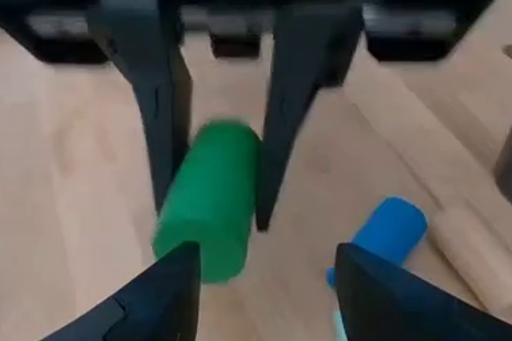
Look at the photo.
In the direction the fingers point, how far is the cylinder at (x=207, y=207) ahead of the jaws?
2.4 centimetres

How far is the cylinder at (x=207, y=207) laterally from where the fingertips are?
1.7 centimetres left

